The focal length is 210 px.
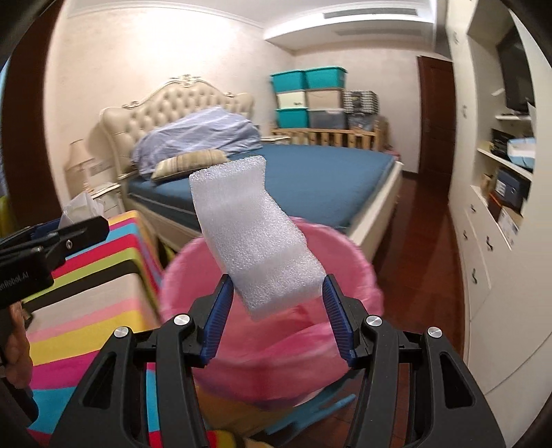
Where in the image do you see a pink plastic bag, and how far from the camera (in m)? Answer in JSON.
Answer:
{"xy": [348, 261], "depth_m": 0.235}

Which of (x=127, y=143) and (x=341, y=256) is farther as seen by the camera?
(x=127, y=143)

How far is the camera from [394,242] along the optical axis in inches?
59.30

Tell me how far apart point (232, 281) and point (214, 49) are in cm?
311.4

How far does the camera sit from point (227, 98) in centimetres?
231.6

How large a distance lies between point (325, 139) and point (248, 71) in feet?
5.144

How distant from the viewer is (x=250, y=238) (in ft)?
0.373

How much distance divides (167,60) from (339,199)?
243.6cm

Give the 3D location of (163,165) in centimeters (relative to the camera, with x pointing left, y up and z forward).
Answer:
(75.7, 40.4, 122.2)

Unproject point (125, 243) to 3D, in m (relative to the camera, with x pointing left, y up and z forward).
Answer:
(0.300, -0.033, 0.338)

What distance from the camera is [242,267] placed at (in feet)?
0.356

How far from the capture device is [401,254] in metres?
1.364

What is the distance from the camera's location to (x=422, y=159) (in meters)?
2.623

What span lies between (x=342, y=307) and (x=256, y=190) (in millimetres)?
77

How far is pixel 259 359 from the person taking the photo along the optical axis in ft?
0.410

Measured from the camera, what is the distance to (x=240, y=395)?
0.410ft

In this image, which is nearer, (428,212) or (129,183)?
(129,183)

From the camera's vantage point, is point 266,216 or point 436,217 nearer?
point 266,216
